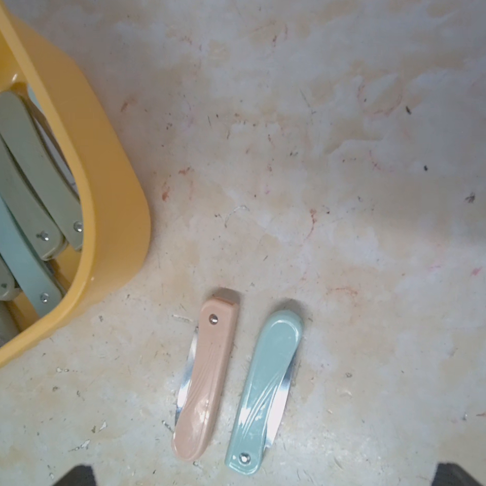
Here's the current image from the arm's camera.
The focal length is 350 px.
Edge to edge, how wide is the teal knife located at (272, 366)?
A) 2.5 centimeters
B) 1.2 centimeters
A
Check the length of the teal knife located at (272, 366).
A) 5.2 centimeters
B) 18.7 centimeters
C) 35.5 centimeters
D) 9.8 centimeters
D
